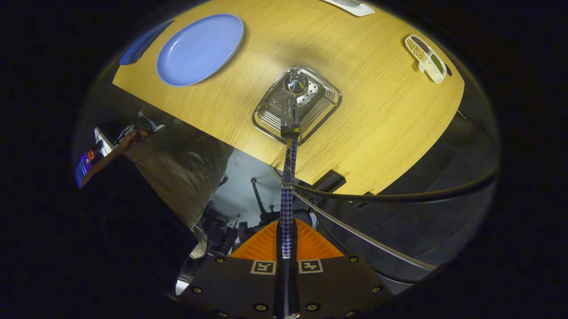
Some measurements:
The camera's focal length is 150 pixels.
Work out how far point [253, 116] is from point [384, 229]. Report lengths in inches. Number only.
Answer: 30.7
Work out how far point [307, 91] is from point [301, 168]. Report lengths in inches. Number only.
Answer: 7.7
Work out how far point [326, 172] is from point [225, 75]. Report lengths in inches. Number only.
Answer: 13.0
